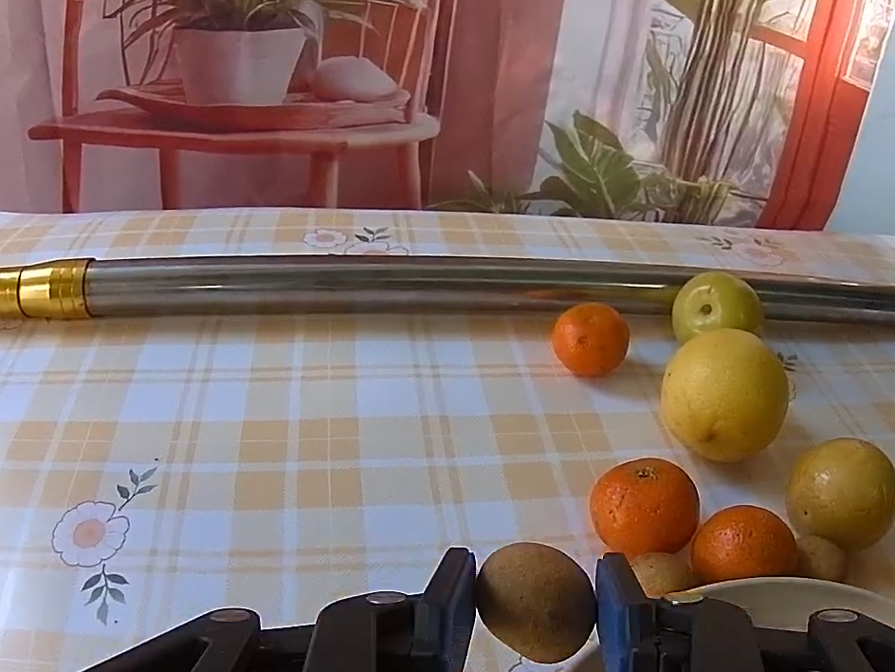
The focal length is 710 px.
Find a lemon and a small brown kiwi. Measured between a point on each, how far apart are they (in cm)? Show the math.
Lemon: at (725, 392), depth ≈ 27.4 cm
Small brown kiwi: at (536, 597), depth ≈ 13.2 cm
Gap in the image plane ≈ 8.6 cm
Depth gap = 27.4 − 13.2 = 14.2 cm
Total distance = √(gap in the image plane² + depth gap²) = √(8.6² + 14.2²) = 16.6 cm
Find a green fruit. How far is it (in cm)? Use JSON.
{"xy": [710, 302], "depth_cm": 34.0}
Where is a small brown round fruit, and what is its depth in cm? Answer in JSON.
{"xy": [663, 571], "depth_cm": 22.3}
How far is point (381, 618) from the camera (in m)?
0.100
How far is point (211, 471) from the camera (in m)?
0.254
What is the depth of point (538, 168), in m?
0.765
